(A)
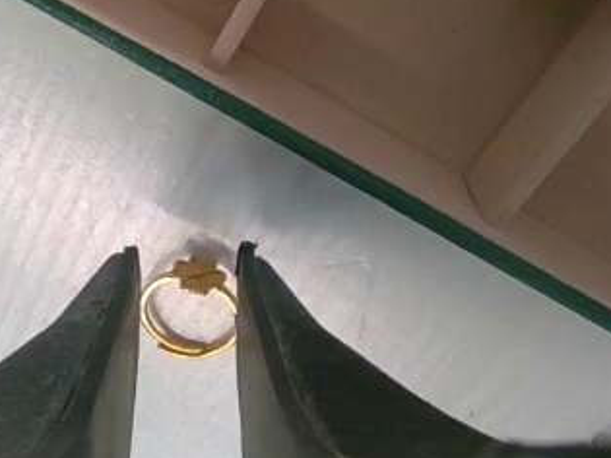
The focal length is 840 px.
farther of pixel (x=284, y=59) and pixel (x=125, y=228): pixel (x=125, y=228)
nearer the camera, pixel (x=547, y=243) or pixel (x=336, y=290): pixel (x=547, y=243)
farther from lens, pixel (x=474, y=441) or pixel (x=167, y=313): pixel (x=167, y=313)
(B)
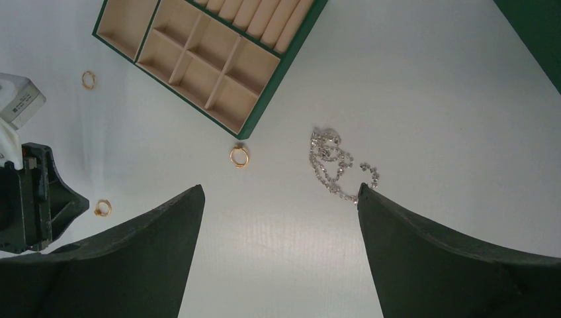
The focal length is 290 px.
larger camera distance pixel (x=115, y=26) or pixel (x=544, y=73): pixel (x=115, y=26)
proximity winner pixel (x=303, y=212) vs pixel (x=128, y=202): pixel (x=303, y=212)
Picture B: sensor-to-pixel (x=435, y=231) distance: 0.088 m
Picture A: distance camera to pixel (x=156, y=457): 0.189 m
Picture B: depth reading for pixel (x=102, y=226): 0.386 m
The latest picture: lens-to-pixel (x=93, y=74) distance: 0.354 m
